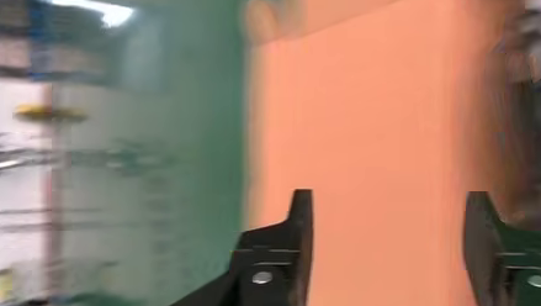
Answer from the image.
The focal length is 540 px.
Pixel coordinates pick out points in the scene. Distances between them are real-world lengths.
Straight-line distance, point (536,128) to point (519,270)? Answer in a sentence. The segment joining point (536,128) and point (519,270) has a length of 204 millimeters.
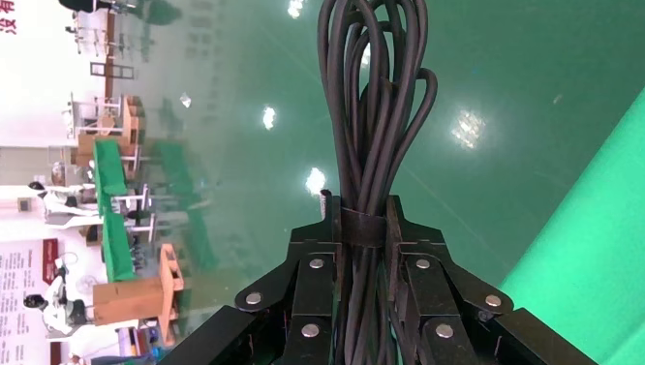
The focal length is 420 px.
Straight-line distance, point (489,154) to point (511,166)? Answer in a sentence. The segment joining point (489,154) and point (511,166) has a length of 32 millimeters.
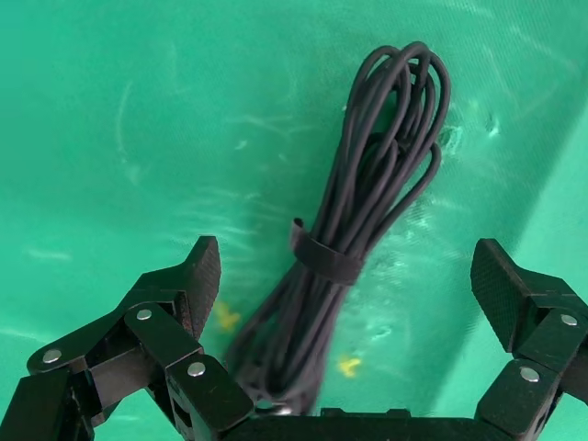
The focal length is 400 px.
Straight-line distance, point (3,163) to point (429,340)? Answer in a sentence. The segment joining point (3,163) and point (429,340) has a length of 212 millimeters.
